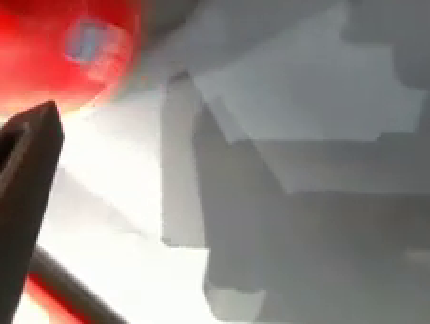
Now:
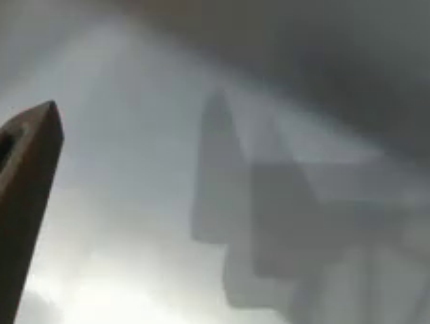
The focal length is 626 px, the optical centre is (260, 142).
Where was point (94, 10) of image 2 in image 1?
out of view
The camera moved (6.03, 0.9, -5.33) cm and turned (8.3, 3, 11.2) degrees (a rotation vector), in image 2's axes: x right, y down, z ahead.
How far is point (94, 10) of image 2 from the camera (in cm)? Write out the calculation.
In image 1: out of view, so can't triangulate
Depth by eye ≈ 27.7 cm
